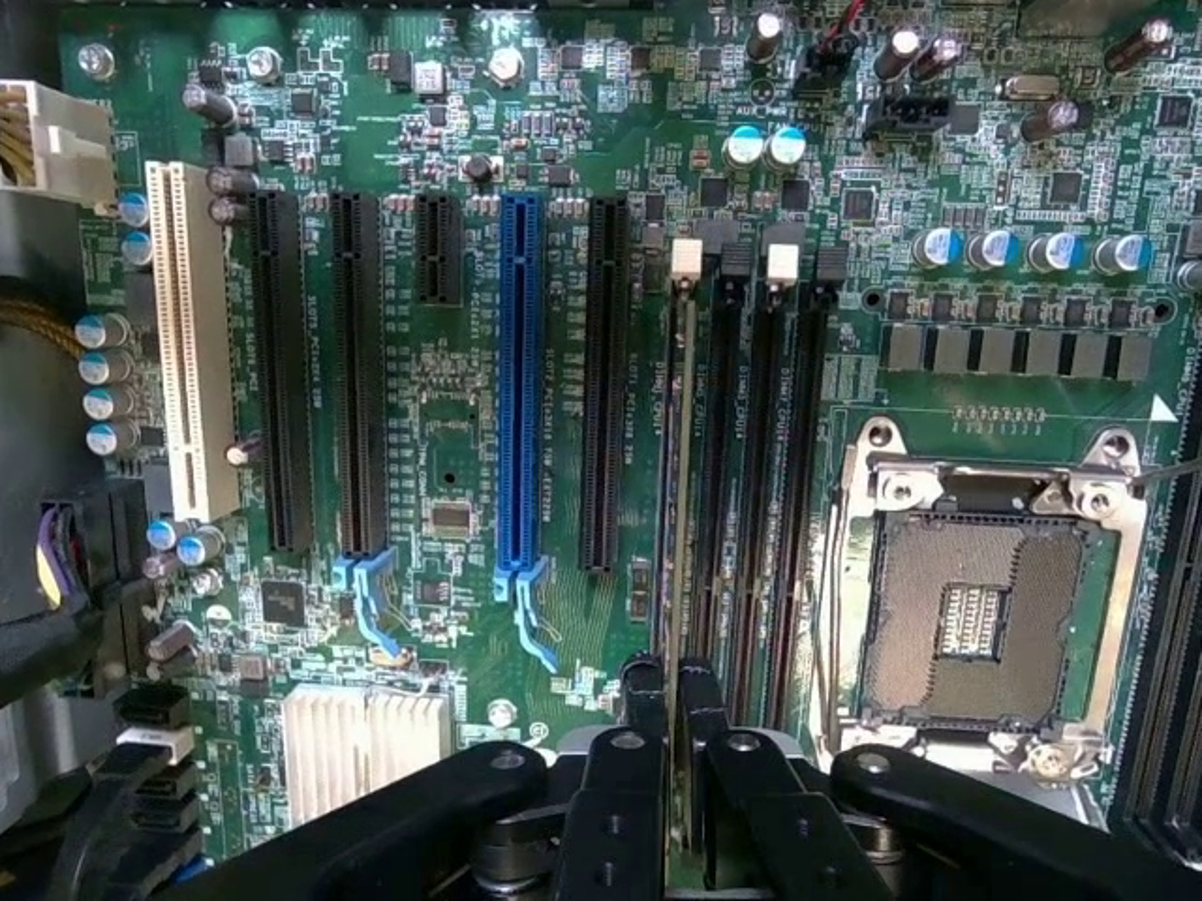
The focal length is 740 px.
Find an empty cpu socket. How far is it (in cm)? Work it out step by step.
Position in the image: (977, 601)
Edges: (873, 609), (1064, 628)
Apparent span = sqrt((1064 - 873)^2 + (628 - 609)^2) = 192 px
Actual span: about 4.8 cm
Distance from the camera = focal length * actual span / apparent span = 740 * 4.8 / 192 = 18.5 cm
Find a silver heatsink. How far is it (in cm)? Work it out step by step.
Position in the image: (367, 742)
Edges: (284, 756), (453, 740)
Apparent span = sqrt((453 - 284)^2 + (756 - 740)^2) = 170 px
Actual span: about 4.6 cm
Distance from the camera = focal length * actual span / apparent span = 740 * 4.6 / 170 = 20.0 cm
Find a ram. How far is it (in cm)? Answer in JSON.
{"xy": [677, 470], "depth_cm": 18.4}
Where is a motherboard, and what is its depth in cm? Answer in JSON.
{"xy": [451, 487], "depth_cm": 19.2}
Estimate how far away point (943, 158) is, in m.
0.17
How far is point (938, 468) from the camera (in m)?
0.18
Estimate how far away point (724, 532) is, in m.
0.19
